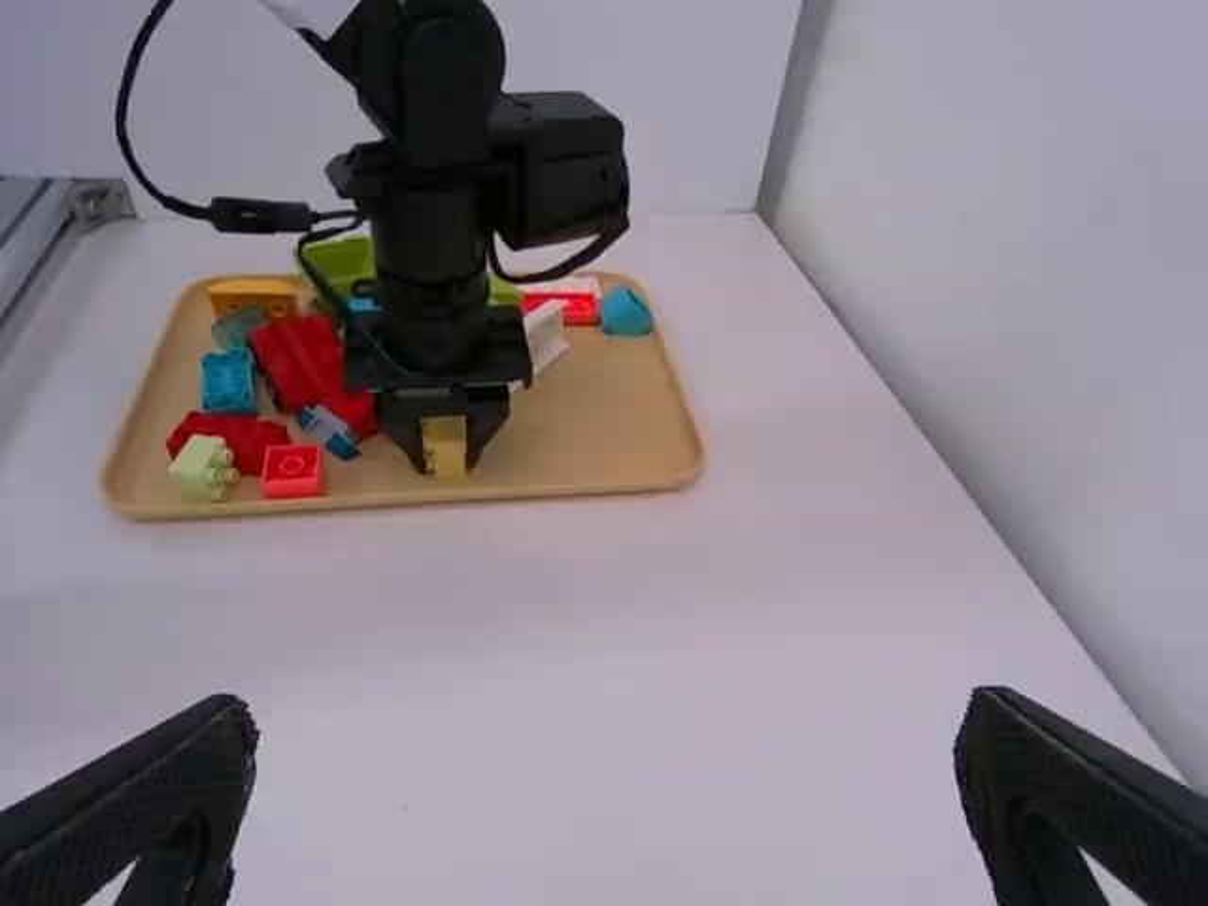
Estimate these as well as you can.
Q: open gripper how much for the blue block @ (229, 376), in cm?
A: Something like 3.4 cm.
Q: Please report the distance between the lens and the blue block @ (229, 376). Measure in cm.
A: Somewhere near 50.1 cm.
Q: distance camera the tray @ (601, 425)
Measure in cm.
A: 53.3 cm.
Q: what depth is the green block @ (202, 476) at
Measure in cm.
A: 42.7 cm.
